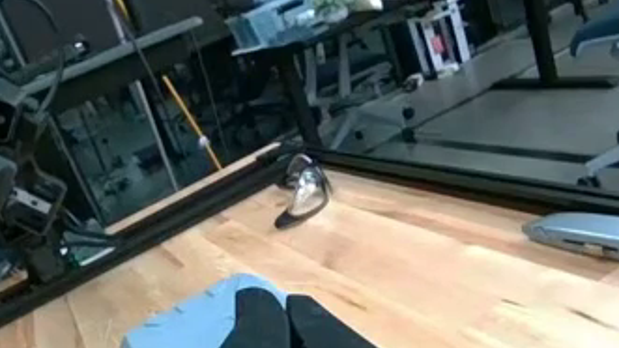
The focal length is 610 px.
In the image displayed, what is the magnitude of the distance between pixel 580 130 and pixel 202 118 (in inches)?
71.49

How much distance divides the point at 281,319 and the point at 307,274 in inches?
17.70

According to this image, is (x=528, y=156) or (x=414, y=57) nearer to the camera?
(x=528, y=156)

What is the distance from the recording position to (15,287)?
27.79 inches

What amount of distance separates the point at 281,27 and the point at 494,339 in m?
2.565

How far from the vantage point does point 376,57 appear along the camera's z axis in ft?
12.819

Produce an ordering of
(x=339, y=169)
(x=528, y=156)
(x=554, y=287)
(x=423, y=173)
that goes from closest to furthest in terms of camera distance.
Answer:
(x=554, y=287), (x=423, y=173), (x=339, y=169), (x=528, y=156)

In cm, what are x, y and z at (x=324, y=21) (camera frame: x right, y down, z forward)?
(5.2, -64.3, 266.4)

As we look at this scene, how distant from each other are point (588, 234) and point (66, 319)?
50.0cm

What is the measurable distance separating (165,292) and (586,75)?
3.027 meters

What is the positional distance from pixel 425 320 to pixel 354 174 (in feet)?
1.111

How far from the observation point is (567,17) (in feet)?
13.126

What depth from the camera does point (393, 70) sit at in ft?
12.847

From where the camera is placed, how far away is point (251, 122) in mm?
3391

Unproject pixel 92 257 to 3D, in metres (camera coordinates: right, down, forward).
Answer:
(-0.271, 0.103, 0.724)

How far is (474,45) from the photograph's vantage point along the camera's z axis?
420.1cm

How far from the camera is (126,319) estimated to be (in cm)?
57.0

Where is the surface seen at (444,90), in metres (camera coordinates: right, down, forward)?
(0.796, -0.494, 3.843)

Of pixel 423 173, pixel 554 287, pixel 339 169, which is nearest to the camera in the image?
pixel 554 287

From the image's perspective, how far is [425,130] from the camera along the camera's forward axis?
3.388 m

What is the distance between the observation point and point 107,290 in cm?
65.6

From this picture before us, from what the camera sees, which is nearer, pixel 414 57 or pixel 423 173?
pixel 423 173

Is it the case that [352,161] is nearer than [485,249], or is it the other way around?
[485,249]
